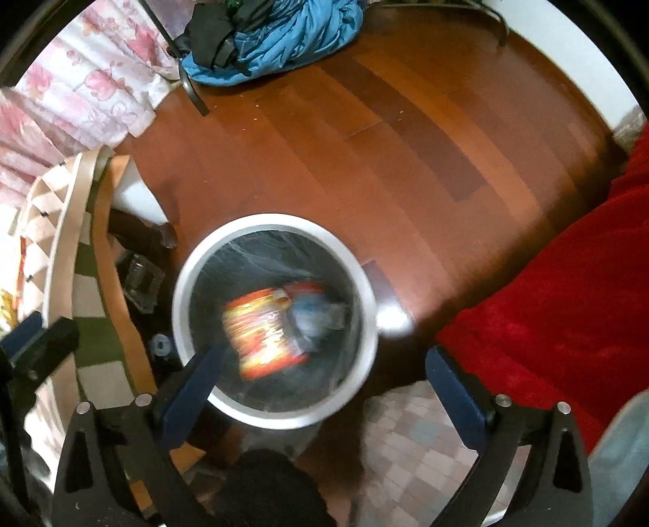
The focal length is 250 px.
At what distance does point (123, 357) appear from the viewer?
25.6 cm

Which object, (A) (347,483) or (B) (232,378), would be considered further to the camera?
(A) (347,483)

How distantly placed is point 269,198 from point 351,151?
23.3cm

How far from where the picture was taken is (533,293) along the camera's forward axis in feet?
0.90

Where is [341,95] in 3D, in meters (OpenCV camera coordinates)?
(0.053, -0.519, 0.583)

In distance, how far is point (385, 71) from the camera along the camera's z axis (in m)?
0.57

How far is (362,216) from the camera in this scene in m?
0.53

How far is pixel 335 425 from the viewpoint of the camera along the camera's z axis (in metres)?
0.49

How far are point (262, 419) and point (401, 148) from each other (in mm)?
619

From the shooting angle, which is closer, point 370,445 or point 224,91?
point 370,445

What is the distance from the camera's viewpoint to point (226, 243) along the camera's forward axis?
0.29 meters

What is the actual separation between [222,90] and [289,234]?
2.585 feet

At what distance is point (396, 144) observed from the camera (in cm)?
54.2

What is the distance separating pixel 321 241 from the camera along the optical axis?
0.26 m

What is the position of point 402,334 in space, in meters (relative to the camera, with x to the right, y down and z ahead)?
(0.166, 0.124, 0.492)

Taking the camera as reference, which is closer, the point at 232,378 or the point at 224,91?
the point at 232,378

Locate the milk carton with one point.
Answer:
[312, 312]

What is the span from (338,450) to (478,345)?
41.9cm
